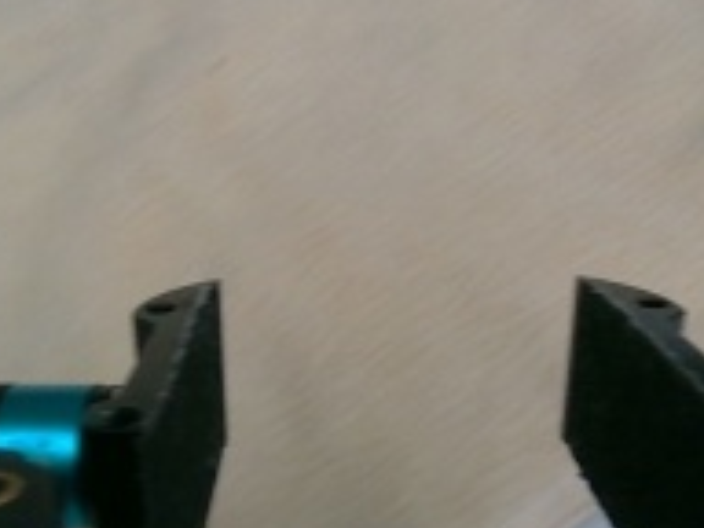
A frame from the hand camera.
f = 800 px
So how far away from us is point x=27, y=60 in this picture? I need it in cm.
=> 22.2
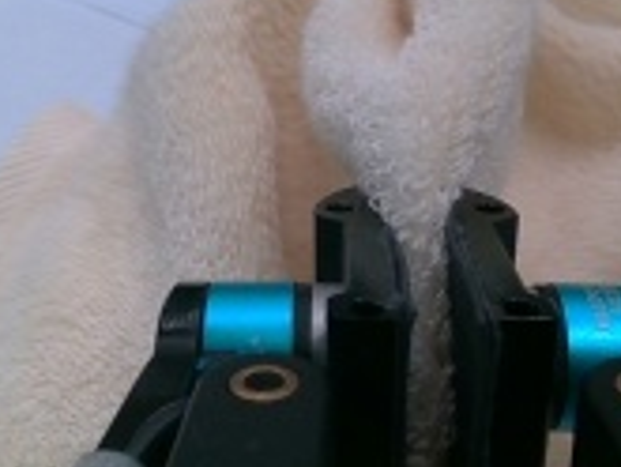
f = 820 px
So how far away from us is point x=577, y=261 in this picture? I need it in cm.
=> 14.9
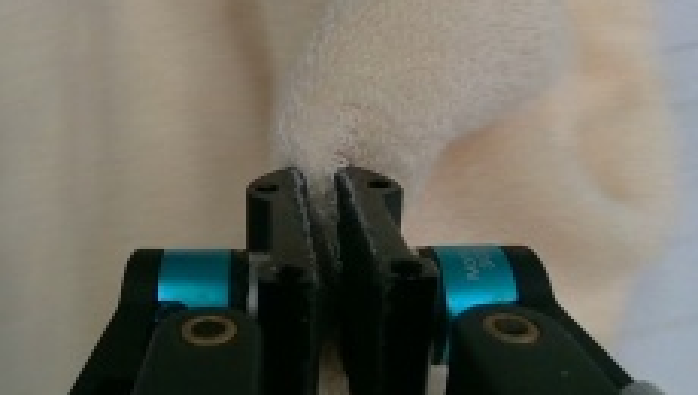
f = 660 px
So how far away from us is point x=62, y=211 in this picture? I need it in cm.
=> 17.1
